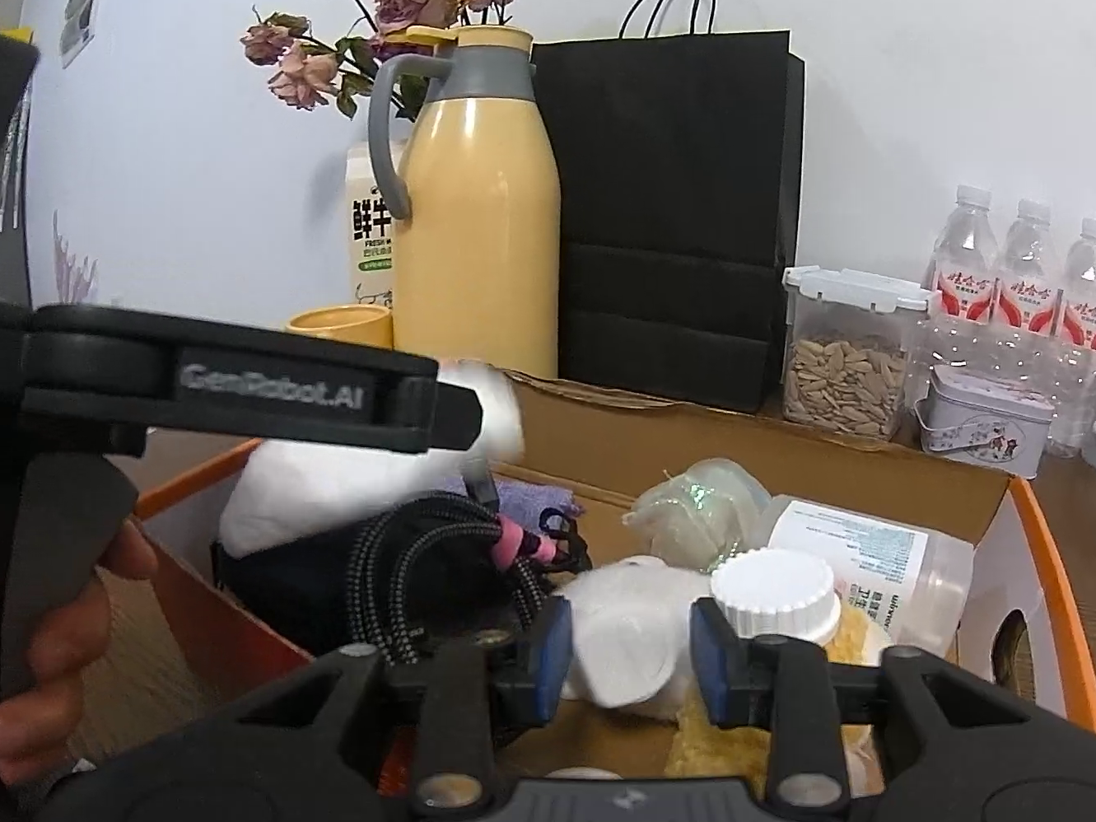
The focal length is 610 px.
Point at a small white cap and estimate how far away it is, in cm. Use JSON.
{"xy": [765, 590], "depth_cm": 17.0}
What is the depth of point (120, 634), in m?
0.207
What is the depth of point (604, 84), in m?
0.466
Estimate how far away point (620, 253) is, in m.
0.514
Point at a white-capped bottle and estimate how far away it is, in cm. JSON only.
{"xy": [1026, 278], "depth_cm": 44.2}
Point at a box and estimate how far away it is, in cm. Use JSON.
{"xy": [610, 446], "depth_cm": 34.0}
